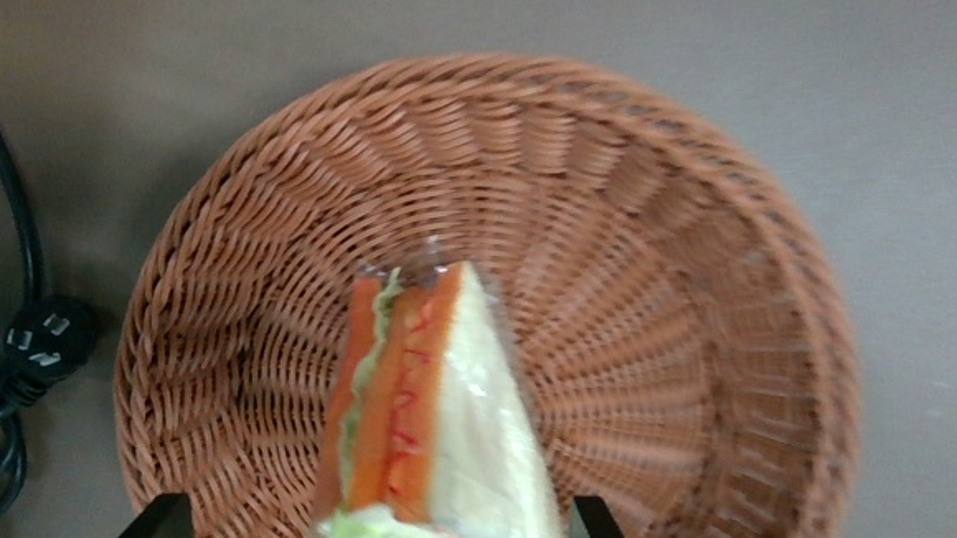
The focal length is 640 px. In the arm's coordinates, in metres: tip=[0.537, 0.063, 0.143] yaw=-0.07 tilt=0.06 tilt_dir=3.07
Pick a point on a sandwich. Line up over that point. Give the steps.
Sandwich: at (438, 416)
Going straight down, the gripper lands at: (395, 472)
Error right in the picture: about 0.011 m
Error up in the picture: about 0.010 m
Picture right, in the arm's axes = (cos(yaw), sin(yaw)) = (cos(-0.07), sin(-0.07)) = (0.998, -0.070)
Picture up, in the arm's axes = (-sin(yaw), cos(yaw)) = (0.070, 0.998)
Move = error right * picture right + error up * picture up = 0.011 * (0.998, -0.070) + 0.010 * (0.070, 0.998) = (0.012, 0.009) m
New position = tip + move = (0.537, 0.063) + (0.012, 0.009) = (0.549, 0.072) m
Distance to move = sqrt(0.012^2 + 0.009^2) = 0.015 m
Already lined up (within 0.02 m)? 0.015 < 0.02, so yes
